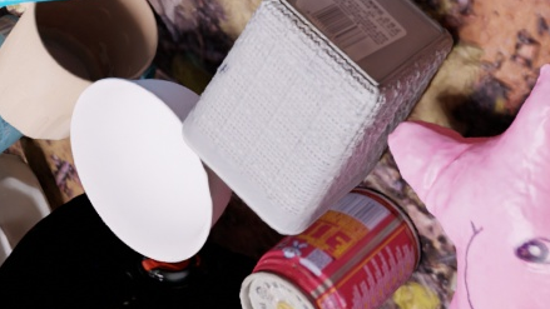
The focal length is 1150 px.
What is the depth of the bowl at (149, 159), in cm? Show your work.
Edge pixels: (154, 79), (154, 261)
Actual size ≈ 11.1 cm
Apparent size = 261 − 79 = 182 px
Distance from the camera = focal length × actual size ÷ apparent size = 1150 × 11.1 ÷ 182 = 70.1 cm
